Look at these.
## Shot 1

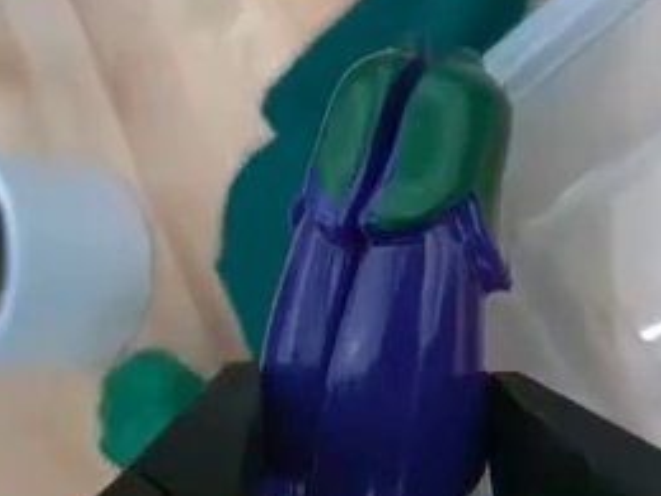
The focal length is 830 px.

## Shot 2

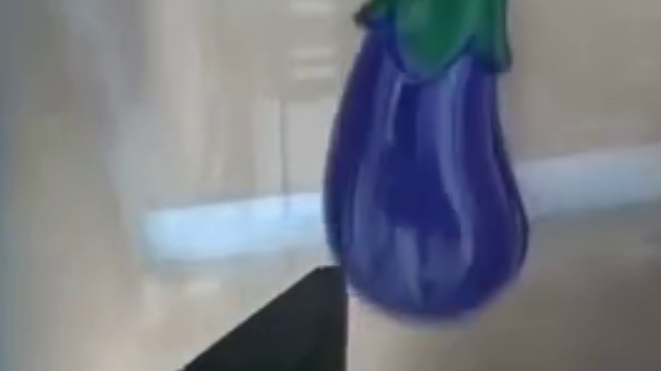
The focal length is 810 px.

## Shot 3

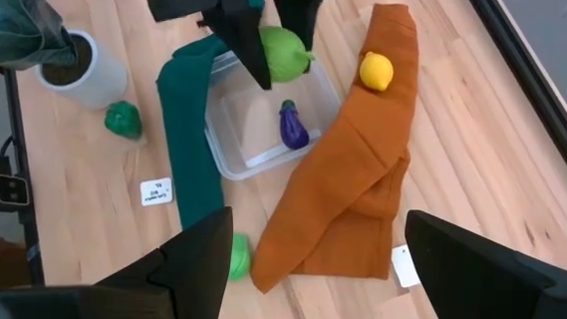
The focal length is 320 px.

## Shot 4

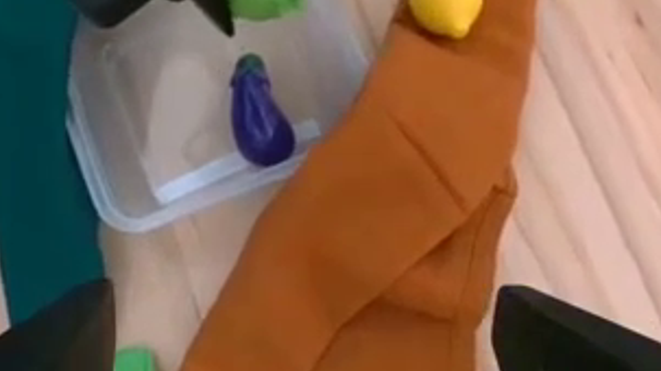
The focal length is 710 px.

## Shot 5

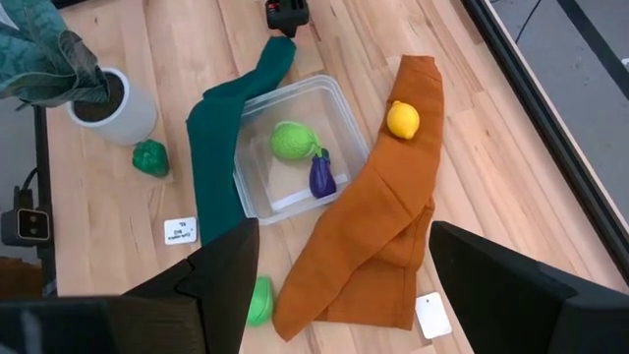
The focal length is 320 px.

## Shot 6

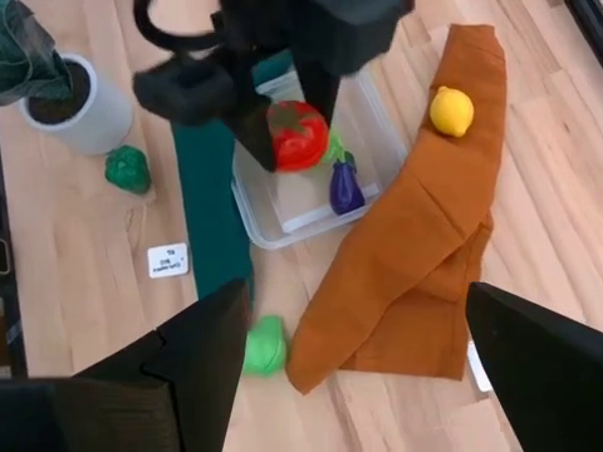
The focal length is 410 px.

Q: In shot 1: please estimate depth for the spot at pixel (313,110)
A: Approx. 31.9cm
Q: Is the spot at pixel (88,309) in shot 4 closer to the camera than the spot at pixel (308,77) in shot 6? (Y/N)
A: Y
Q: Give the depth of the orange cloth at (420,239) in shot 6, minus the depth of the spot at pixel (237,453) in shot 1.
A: 29.8cm
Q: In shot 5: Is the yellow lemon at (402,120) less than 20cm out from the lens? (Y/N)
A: N
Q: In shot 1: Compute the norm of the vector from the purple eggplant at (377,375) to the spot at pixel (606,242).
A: Approx. 18.7cm
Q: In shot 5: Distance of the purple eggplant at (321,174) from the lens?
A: Approx. 43.1cm
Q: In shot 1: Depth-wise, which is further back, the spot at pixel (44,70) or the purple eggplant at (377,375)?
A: The spot at pixel (44,70)
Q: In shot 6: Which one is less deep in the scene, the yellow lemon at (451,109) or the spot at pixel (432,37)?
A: The yellow lemon at (451,109)
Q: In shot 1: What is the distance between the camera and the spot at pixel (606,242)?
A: Approx. 26.2cm
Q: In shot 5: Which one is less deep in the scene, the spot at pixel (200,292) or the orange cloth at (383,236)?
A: The spot at pixel (200,292)
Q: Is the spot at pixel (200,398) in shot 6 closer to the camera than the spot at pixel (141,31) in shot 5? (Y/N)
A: Y
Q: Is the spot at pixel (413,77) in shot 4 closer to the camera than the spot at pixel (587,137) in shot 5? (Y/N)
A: Y
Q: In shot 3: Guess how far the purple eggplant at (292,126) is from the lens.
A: Approx. 43.5cm
